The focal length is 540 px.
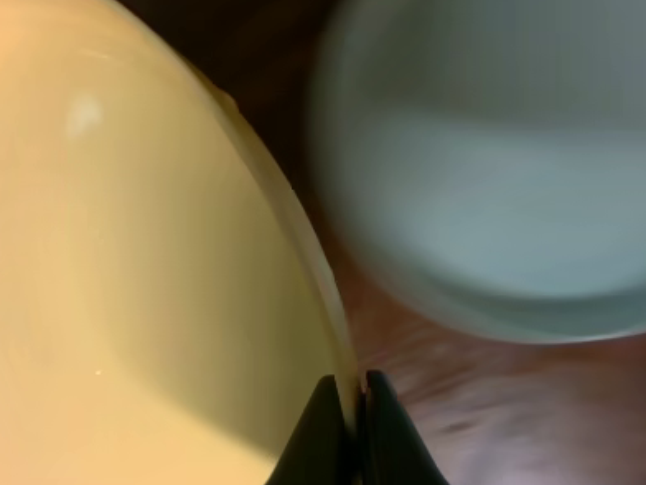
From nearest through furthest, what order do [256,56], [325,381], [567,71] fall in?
[325,381] → [567,71] → [256,56]

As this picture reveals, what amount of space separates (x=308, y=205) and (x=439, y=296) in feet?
0.242

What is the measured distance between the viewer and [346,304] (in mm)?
252

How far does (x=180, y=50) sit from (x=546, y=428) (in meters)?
0.250

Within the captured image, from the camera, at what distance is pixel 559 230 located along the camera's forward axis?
0.713 ft

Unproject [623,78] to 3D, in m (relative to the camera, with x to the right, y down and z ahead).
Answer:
(0.121, -0.066, 0.207)

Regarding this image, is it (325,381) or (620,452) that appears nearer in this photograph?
(325,381)

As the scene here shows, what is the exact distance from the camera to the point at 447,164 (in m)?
0.230

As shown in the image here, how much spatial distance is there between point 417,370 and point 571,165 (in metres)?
0.110

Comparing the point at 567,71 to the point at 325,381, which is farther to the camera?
the point at 567,71

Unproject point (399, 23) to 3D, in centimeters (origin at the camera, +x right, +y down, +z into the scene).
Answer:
(3.4, -9.8, 23.4)

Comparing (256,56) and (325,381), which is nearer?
(325,381)

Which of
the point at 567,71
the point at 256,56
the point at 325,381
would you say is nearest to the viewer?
the point at 325,381

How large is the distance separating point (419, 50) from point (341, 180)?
0.222ft

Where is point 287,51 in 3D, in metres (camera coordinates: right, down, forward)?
(-0.017, -0.092, 0.255)

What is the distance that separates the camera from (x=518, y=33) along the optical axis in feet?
0.715

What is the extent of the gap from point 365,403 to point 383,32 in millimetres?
198

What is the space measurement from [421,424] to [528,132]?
137 mm

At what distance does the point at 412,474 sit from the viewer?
0.200 feet

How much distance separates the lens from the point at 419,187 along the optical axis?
235 millimetres

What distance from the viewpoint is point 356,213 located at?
247mm

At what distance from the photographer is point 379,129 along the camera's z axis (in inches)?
9.47

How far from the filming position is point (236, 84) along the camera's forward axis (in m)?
0.265
